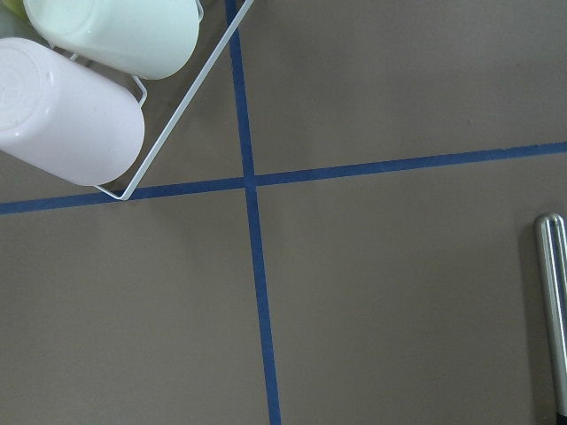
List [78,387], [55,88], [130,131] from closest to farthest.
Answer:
[55,88] → [130,131] → [78,387]

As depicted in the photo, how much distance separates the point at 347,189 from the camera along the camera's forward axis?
0.37 metres

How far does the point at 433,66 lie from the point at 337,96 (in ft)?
0.30

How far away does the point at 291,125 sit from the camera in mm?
373

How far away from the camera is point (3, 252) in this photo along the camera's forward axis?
362mm

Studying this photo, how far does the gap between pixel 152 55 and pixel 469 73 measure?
0.924ft

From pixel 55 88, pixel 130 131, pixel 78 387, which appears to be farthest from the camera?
pixel 78 387

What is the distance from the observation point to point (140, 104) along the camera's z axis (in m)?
0.36

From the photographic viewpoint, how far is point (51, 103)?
208mm

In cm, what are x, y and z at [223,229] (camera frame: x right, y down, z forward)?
(-5.4, 1.3, 36.8)

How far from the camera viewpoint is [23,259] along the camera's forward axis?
36.2cm

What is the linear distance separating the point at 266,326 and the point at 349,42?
26.8 cm

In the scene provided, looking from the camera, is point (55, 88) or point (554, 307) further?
point (554, 307)

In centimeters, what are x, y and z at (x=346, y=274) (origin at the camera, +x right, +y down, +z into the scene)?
(5.6, 5.3, 36.9)

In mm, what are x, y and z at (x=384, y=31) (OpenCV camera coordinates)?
(93, -169, 378)

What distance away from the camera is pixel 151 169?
36.8 cm

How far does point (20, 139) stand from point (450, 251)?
1.099 feet

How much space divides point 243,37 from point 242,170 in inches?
4.78

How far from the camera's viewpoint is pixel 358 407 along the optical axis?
365mm

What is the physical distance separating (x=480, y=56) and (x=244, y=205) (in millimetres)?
257

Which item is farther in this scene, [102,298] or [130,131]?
[102,298]

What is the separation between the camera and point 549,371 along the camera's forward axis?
369mm
